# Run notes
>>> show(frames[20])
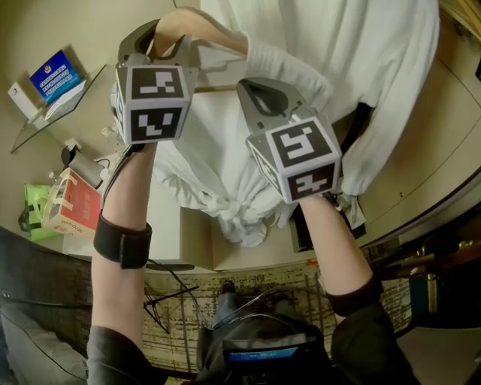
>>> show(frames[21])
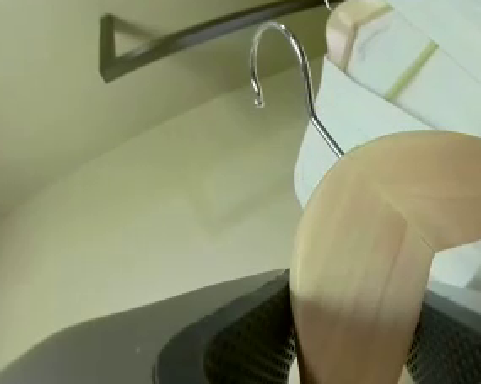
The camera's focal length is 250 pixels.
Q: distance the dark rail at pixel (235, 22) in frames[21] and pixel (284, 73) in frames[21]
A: Best guess: 37.2 cm.
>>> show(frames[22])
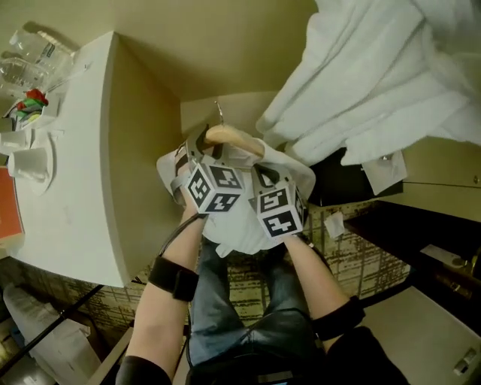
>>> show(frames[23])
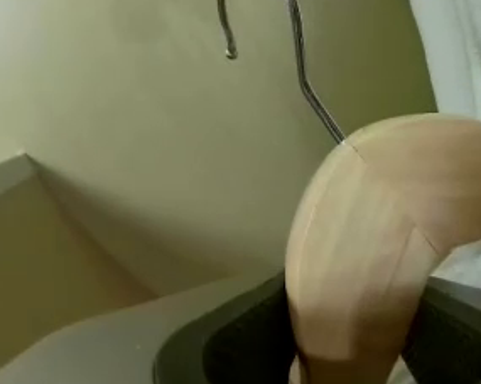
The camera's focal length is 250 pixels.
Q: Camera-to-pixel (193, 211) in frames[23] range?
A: Somewhere near 35.1 cm.
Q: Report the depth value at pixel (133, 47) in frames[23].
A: About 27.9 cm.
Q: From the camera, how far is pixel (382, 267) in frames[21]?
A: Its depth is about 7.9 cm.
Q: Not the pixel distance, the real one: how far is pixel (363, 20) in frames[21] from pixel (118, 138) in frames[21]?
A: Around 57.3 cm, point to point.
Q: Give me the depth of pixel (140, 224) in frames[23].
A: 34.4 cm.
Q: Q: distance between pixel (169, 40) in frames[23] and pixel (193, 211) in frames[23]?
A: Looks like 20.8 cm.
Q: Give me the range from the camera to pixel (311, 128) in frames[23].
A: Roughly 34.3 cm from the viewpoint.
